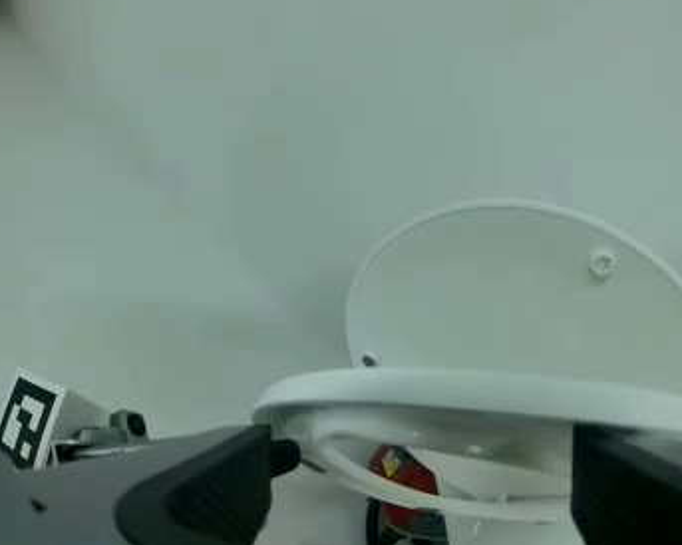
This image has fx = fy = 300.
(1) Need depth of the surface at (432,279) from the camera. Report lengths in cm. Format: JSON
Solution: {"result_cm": 22.7}
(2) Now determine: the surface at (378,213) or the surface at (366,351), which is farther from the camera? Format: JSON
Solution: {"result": "surface at (378,213)"}
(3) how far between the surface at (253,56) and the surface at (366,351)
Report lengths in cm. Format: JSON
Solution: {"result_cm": 53.1}
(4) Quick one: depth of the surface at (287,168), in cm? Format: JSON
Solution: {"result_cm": 59.8}
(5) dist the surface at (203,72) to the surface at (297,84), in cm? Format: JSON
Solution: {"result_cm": 22.6}
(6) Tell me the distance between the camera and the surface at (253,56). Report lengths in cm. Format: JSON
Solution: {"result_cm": 47.9}
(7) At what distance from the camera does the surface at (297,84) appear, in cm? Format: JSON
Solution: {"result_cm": 48.1}
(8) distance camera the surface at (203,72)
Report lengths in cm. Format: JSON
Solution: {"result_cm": 54.1}
